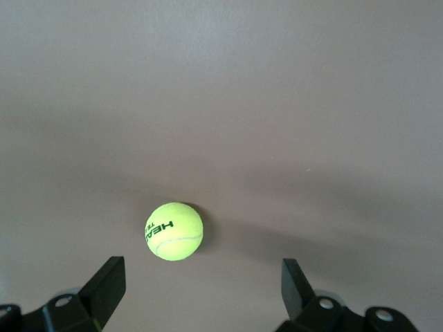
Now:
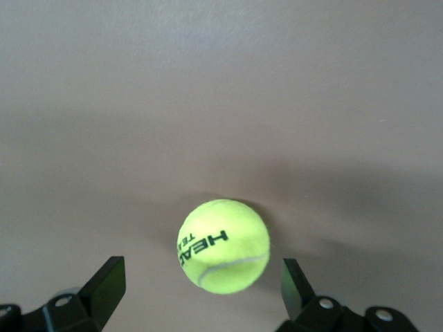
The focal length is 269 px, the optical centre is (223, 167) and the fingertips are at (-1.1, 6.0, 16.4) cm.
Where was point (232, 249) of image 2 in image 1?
[175, 232]
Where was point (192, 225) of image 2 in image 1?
[153, 218]
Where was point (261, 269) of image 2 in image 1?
[196, 245]
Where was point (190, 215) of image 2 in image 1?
[154, 212]
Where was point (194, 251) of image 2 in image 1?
[153, 233]
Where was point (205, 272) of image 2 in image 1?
[159, 245]
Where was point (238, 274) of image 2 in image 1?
[179, 247]
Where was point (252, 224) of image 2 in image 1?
[190, 218]
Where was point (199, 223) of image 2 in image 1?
[158, 216]
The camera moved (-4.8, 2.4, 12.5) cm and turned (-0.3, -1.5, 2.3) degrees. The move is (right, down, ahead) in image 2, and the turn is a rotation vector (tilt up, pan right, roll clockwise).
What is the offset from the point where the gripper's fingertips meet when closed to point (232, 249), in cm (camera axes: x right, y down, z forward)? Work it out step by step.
Match in image 1: (175, 232)
Lens distortion: small
Without the rotation = (175, 232) rotated by (0.3, 1.5, -2.3) degrees = (185, 232)
Disparity in x = 185 − 232 = -47 px
Pixels from centre = 185 − 223 = -38 px
Depth = (focal length × move right − pixels from centre × move ahead) / disparity = (269 × (-4.8) − (-38) × 12.5) / (-47) = (-1291.2 − (-475)) / (-47) = -816.2 / (-47) = 17.4 cm
Right of the camera = (x − centre x) × depth / focal length = (232 − 223) × 17.4 / 269 = 0.6 cm
Down from the camera = (y − centre y) × depth / focal length = (249 − 167) × 17.4 / 269 = 5.3 cm
Offset = (right, down, depth) − fingertips = (0.6, 5.3, 17.4) − (-1.1, 6.0, 16.4) = (1.7, -0.7, 1.0) cm
If I closed now, would that point be between the fingertips? maybe
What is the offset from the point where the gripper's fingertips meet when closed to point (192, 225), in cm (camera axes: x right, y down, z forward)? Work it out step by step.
Match in image 1: (153, 218)
Lens distortion: small
Without the rotation = (153, 218) rotated by (0.3, 1.5, -2.3) degrees = (163, 219)
Disparity in x = 163 − 192 = -29 px
Pixels from centre = 163 − 223 = -60 px
Depth = (focal length × move right − pixels from centre × move ahead) / disparity = (269 × (-4.8) − (-60) × 12.5) / (-29) = (-1291.2 − (-750)) / (-29) = -541.2 / (-29) = 18.7 cm
Right of the camera = (x − centre x) × depth / focal length = (192 − 223) × 18.7 / 269 = -2.2 cm
Down from the camera = (y − centre y) × depth / focal length = (225 − 167) × 18.7 / 269 = 4.0 cm
Offset = (right, down, depth) − fingertips = (-2.2, 4.0, 18.7) − (-1.1, 6.0, 16.4) = (-1.1, -2.0, 2.3) cm
If I closed now, would that point be between the fingertips? no
